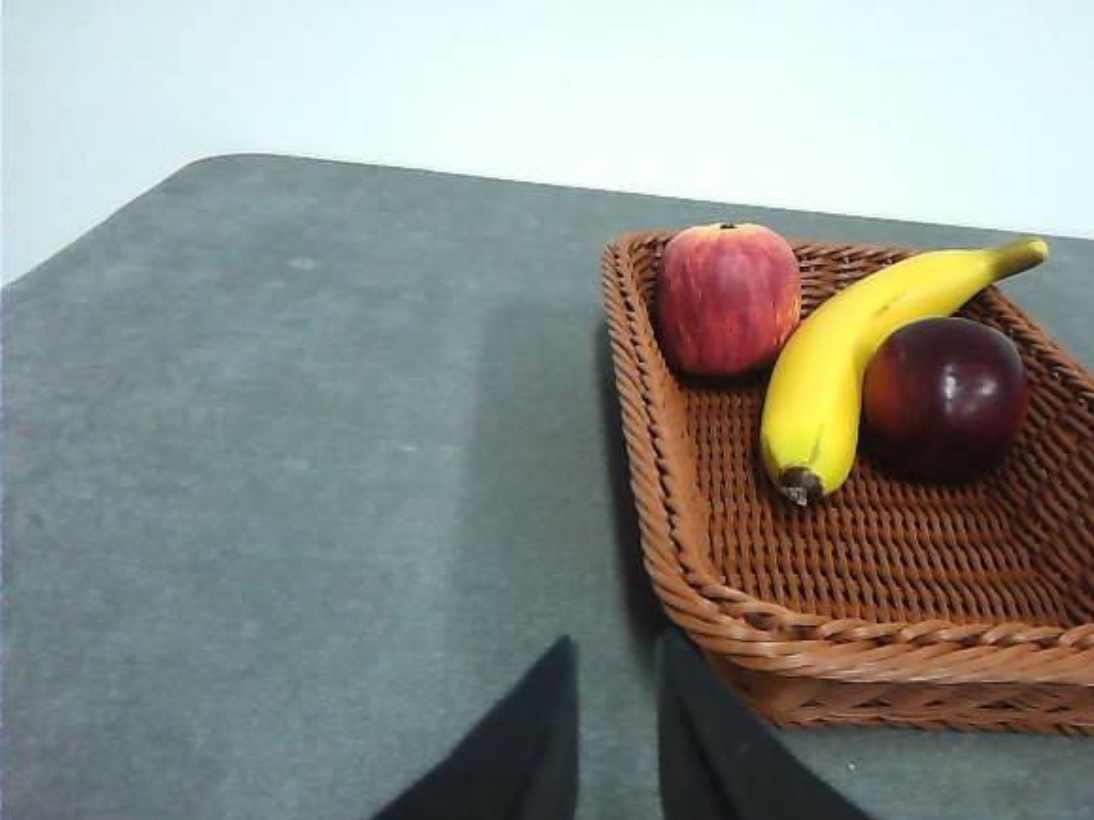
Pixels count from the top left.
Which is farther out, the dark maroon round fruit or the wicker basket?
The dark maroon round fruit
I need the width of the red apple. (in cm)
6.6 centimetres
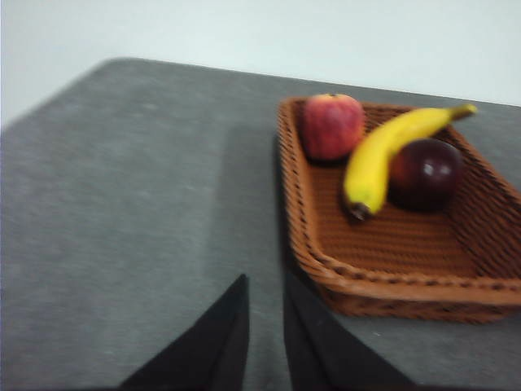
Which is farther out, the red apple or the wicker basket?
The red apple
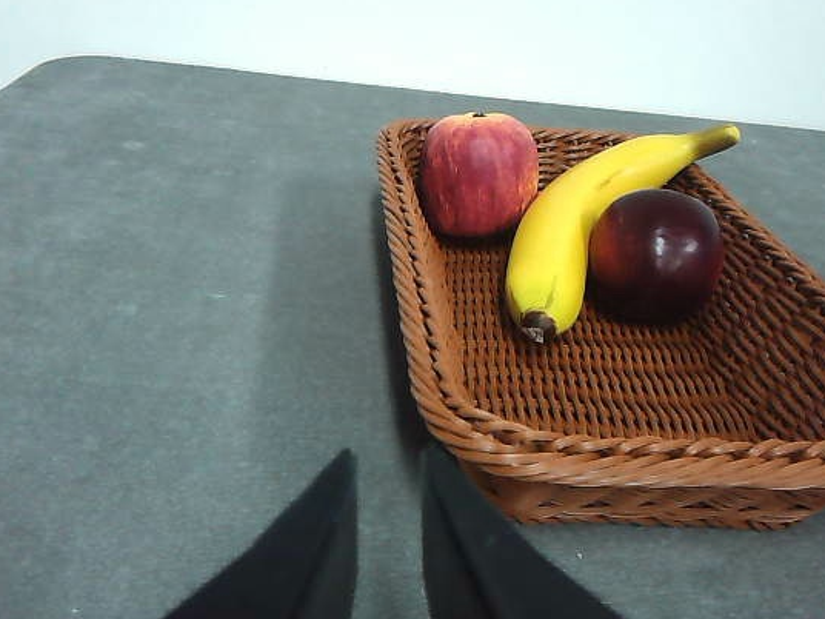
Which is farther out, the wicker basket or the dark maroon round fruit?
The dark maroon round fruit
